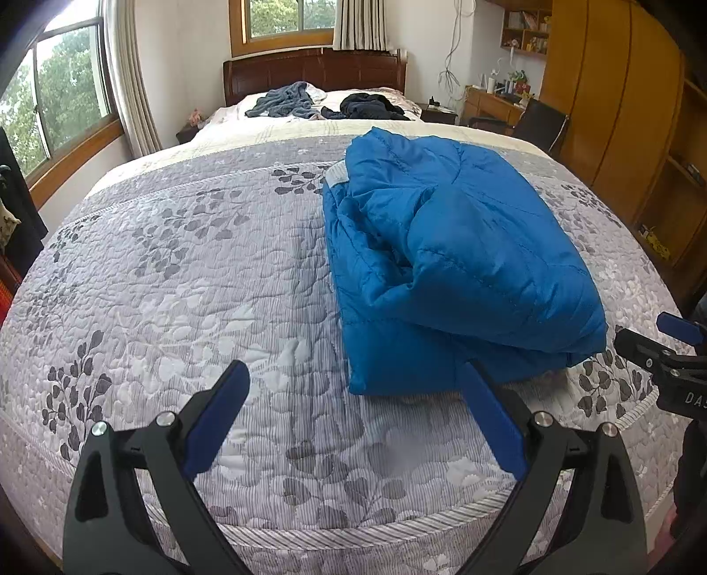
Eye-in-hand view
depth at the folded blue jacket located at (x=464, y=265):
9.1 cm
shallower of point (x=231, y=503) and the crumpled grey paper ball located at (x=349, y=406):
No crumpled grey paper ball in view
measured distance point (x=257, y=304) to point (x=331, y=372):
8.3 cm
